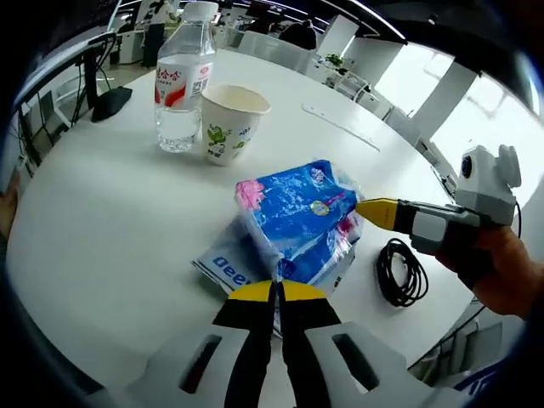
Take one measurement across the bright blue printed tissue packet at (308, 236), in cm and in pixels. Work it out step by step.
Real size ~ 10.3 cm
Opposite edges: (290, 169), (321, 279)
Apparent size = sqrt((321 - 290)**2 + (279 - 169)**2) = 114 px
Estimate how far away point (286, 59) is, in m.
0.797
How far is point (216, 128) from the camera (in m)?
0.160
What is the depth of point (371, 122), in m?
0.714
